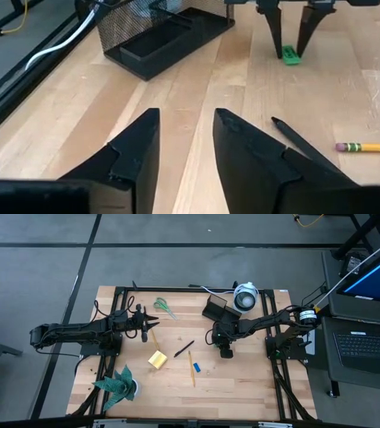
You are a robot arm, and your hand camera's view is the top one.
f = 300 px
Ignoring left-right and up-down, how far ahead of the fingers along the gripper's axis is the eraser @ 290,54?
30.6 cm
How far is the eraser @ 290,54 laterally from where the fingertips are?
17.1 cm right
